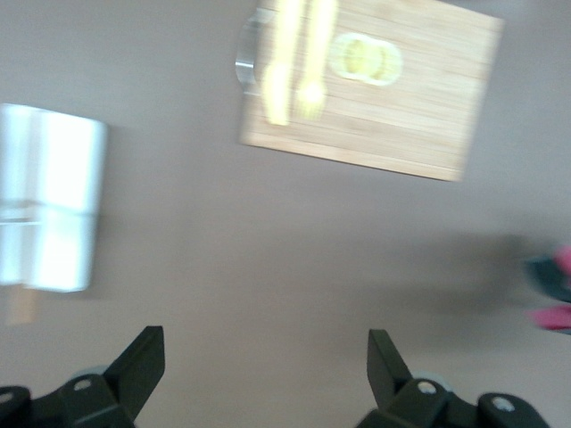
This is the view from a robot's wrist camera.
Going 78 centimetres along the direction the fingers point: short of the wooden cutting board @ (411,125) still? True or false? false
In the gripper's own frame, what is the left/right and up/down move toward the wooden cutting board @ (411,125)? right: 19.3 centimetres, then up: 16.9 centimetres
